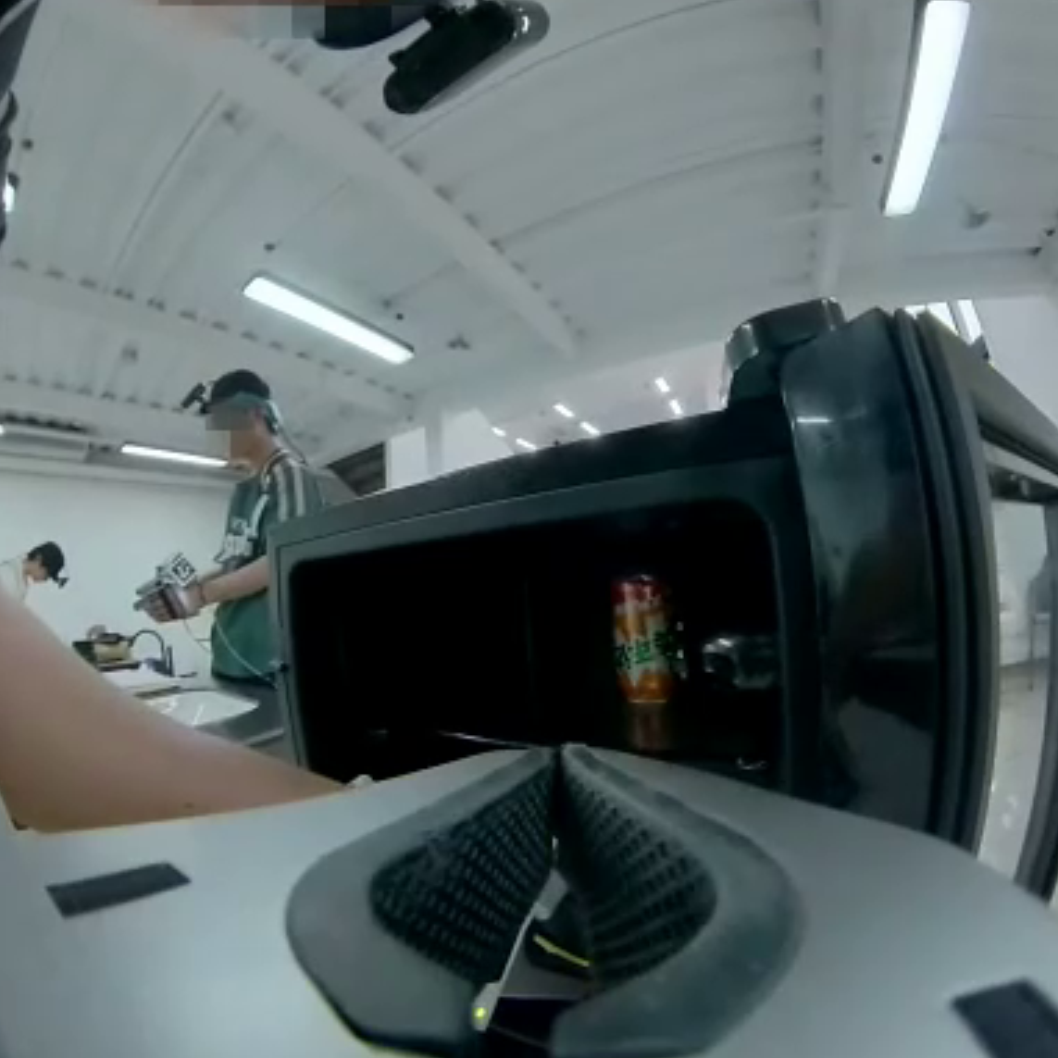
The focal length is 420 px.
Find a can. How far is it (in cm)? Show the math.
Position in the image: (640, 598)
Opposite edges: (641, 575), (646, 703)
Size in pixels = √((646 - 641)² + (703 - 575)²) = 128 px
Physical size ≈ 10.6 cm
Distance = focal length × physical size / size in pixels = 420 × 10.6 / 128 = 34.8 cm
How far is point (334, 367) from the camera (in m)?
3.306
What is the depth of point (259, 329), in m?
2.552
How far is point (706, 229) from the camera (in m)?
2.173
